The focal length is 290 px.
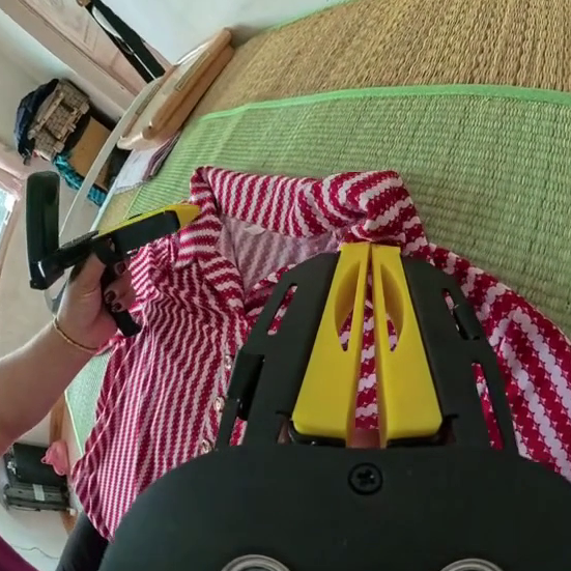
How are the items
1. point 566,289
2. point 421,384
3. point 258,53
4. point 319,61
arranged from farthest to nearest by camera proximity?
point 258,53 > point 319,61 > point 566,289 > point 421,384

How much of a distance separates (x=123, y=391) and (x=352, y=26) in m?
0.661

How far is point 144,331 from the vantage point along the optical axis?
0.415m

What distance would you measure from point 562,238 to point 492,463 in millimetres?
167

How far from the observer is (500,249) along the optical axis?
15.2 cm

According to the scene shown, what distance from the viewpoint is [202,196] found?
1.122ft

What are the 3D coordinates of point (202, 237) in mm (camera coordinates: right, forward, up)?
(-92, 320, 50)

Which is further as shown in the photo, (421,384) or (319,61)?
(319,61)

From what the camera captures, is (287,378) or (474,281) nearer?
(287,378)

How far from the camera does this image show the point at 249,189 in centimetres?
29.8

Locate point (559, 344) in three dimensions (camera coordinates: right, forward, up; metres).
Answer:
(0.140, 0.108, -0.037)

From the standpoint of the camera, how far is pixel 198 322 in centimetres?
32.7

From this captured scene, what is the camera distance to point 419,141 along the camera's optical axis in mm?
212

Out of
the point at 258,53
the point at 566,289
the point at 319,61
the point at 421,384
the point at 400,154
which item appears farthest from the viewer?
the point at 258,53

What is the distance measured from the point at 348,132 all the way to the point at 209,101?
1.546 feet

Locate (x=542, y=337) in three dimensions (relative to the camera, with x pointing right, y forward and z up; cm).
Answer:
(13.4, 11.5, -3.3)

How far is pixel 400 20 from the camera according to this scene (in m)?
0.272

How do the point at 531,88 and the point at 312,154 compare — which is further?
the point at 312,154

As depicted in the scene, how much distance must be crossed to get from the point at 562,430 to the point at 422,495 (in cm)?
13.7

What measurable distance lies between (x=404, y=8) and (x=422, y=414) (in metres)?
0.486

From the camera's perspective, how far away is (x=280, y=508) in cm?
4.6

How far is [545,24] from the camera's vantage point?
137mm

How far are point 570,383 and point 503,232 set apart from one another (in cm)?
10.5
